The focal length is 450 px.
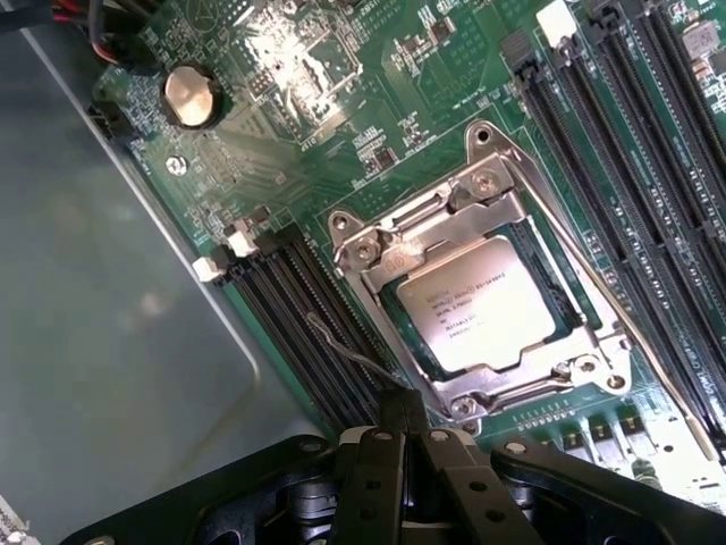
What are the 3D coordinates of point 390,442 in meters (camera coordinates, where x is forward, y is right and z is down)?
(0.106, 0.007, 0.039)

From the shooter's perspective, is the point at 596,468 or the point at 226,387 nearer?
the point at 596,468

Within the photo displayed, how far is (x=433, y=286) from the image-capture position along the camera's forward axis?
150mm

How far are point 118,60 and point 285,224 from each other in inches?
3.00

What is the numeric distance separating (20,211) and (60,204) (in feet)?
0.043

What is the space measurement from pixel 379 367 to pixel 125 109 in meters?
0.141

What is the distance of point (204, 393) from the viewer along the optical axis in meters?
0.162

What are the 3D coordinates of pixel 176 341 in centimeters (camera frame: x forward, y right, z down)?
(16.1, -6.7, 2.3)

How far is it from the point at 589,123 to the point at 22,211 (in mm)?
170

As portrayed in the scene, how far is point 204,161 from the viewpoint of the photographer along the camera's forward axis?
0.555ft

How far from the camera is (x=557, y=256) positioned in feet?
0.454

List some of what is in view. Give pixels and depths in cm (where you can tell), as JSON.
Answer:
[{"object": "long wire lever", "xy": [589, 267]}, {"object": "round coin battery", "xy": [190, 94], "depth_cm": 15.6}, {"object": "thinner wire lever", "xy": [330, 340]}, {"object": "cpu cover", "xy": [423, 229], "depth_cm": 14.6}]

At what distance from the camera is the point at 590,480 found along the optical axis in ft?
0.289

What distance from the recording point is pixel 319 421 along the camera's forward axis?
0.647 ft

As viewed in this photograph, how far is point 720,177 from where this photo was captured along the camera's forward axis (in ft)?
0.393

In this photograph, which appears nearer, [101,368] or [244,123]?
[101,368]

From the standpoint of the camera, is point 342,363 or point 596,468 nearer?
point 596,468

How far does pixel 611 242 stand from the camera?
133mm
